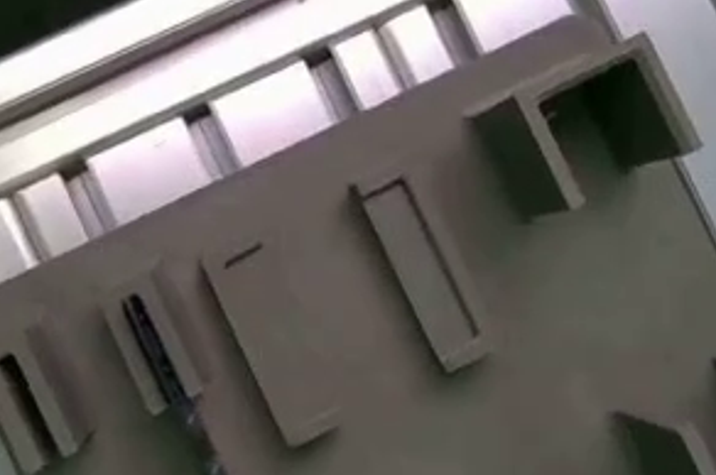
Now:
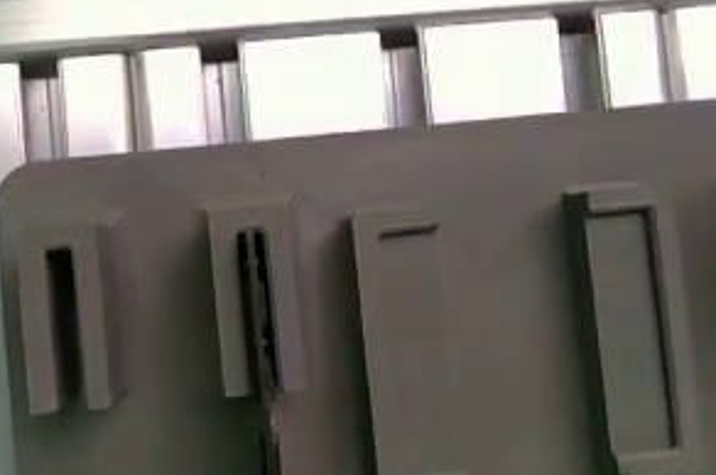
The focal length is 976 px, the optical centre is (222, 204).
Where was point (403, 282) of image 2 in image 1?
[252, 290]
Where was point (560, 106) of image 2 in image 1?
[330, 120]
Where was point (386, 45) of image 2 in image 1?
[191, 120]
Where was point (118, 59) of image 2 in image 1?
[4, 202]
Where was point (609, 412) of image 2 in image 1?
[425, 328]
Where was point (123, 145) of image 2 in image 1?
[31, 261]
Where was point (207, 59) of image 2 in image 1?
[68, 177]
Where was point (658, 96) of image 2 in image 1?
[395, 89]
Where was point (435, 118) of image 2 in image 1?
[243, 163]
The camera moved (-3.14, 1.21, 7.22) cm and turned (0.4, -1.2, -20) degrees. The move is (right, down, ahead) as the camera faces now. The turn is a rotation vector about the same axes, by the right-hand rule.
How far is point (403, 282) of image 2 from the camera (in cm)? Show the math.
In image 1: (252, 290)
Lens distortion: small
Corrected for the turn = (252, 290) rotated by (-0.4, 1.2, 20) degrees = (240, 305)
Disparity in x = 240 - 403 = -163 px
Pixels from centre = 240 - 222 = 18 px
Depth = (focal length * move right - pixels from centre * move ahead) / disparity = (976 * (-3.14) - 18 * 7.22) / (-163) = (-3064.64 - 129.96) / (-163) = -3194.6 / (-163) = 19.6 cm
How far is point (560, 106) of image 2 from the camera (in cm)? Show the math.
In image 1: (330, 120)
Lens distortion: small
Corrected for the turn = (330, 120) rotated by (-0.4, 1.2, 20) degrees = (371, 172)
Disparity in x = 371 - 560 = -189 px
Pixels from centre = 371 - 222 = 149 px
Depth = (focal length * move right - pixels from centre * move ahead) / disparity = (976 * (-3.14) - 149 * 7.22) / (-189) = (-3064.64 - 1075.78) / (-189) = -4140.42 / (-189) = 21.9 cm
